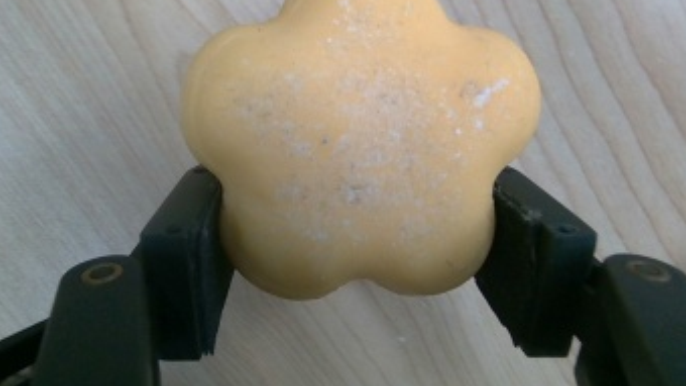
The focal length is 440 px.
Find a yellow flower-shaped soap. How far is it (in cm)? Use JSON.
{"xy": [362, 102], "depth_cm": 7.1}
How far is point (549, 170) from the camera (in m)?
0.133
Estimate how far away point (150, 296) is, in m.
0.069
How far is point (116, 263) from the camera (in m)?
0.069
